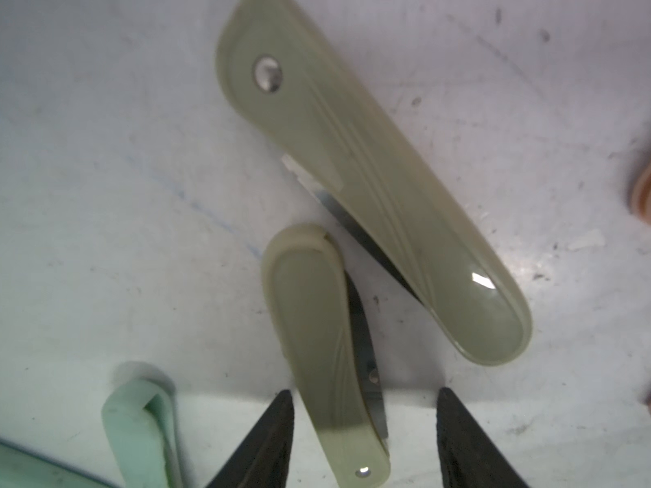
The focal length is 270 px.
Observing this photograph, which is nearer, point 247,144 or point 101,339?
point 247,144

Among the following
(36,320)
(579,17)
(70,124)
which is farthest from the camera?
(36,320)

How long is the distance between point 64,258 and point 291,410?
0.080 m

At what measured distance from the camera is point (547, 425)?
0.091 meters

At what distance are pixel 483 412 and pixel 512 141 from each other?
8.6 cm

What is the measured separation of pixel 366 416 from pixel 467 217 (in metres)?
0.068

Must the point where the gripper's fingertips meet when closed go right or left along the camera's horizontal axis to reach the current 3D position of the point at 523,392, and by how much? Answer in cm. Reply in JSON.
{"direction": "right", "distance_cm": 5.6}

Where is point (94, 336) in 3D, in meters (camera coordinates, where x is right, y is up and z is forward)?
(-0.074, -0.028, 0.097)

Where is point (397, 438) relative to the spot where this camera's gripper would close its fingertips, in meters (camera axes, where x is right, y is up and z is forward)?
(0.017, -0.018, 0.007)

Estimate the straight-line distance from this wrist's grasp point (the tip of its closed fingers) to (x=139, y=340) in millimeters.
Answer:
73

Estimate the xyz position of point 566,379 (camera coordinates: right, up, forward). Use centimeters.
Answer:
(7.9, -4.2, 8.2)

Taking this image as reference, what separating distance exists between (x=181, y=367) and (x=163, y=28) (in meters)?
0.091

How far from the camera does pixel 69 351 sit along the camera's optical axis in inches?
3.98

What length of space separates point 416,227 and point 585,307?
58 millimetres

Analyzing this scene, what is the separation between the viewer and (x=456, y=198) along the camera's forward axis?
0.065m

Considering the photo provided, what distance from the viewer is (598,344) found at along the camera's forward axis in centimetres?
7.5

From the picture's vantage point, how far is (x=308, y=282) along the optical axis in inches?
2.85

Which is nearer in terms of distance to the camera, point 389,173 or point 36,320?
point 389,173

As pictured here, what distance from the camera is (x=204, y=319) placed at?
89 millimetres

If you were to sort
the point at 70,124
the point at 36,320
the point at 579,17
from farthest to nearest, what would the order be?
the point at 36,320 → the point at 70,124 → the point at 579,17

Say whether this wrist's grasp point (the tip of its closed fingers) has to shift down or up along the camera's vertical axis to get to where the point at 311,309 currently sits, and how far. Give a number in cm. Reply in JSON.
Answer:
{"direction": "up", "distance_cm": 3.4}

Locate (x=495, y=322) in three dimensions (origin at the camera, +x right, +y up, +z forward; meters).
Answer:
(0.046, -0.020, 0.069)

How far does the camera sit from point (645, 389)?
0.262 ft

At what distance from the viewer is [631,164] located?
0.056m

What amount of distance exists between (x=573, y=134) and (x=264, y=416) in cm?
10.4

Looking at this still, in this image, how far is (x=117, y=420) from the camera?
0.099 metres

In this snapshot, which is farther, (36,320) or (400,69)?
(36,320)
